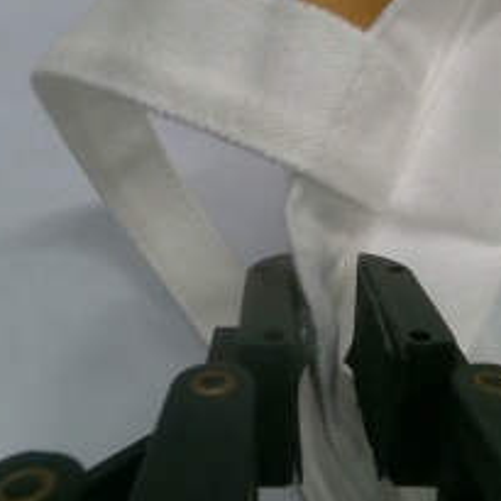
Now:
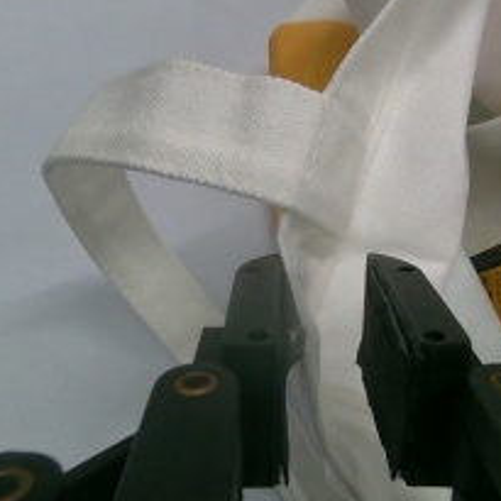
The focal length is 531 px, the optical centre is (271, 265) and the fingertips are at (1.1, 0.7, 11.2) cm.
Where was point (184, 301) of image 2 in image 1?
[208, 262]
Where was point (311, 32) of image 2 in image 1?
out of view
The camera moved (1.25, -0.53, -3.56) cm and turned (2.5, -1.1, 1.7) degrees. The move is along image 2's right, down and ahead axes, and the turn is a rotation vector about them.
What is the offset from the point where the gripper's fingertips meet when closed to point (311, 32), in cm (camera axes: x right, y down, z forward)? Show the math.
Match in image 1: out of view, so can't triangulate
Depth by eye ≈ 22.1 cm
Right of the camera = (x − centre x) × depth ÷ focal length = (311 − 271) × 22.1 ÷ 531 = 1.7 cm
Down from the camera = (y − centre y) × depth ÷ focal length = (32 − 265) × 22.1 ÷ 531 = -9.7 cm
Offset = (right, down, depth) − fingertips = (1.7, -9.7, 22.1) − (1.1, 0.7, 11.2) = (0.6, -10.4, 10.9) cm
Between the fingers? no
